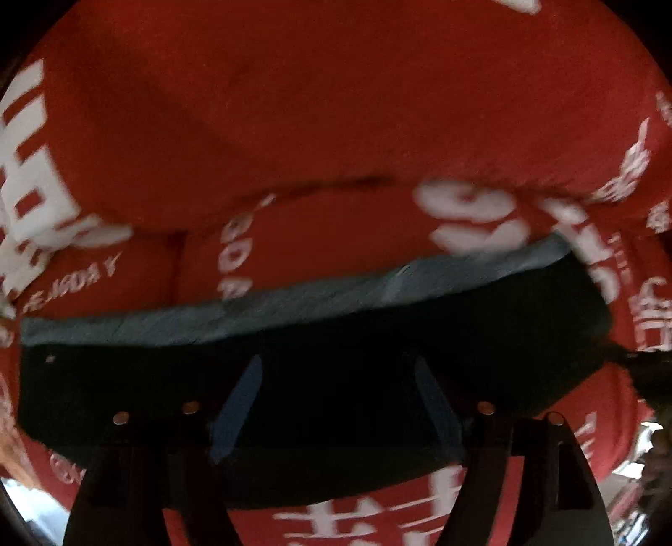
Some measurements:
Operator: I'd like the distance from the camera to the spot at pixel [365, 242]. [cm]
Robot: 22.8 cm
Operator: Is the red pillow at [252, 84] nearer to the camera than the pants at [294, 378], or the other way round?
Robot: The red pillow
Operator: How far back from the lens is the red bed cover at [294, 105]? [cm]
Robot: 13.3 cm
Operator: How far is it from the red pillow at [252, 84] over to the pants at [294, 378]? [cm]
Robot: 20.6 cm
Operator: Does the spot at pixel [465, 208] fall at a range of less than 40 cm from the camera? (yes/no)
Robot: Yes
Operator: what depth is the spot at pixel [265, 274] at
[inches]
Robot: 8.8 in
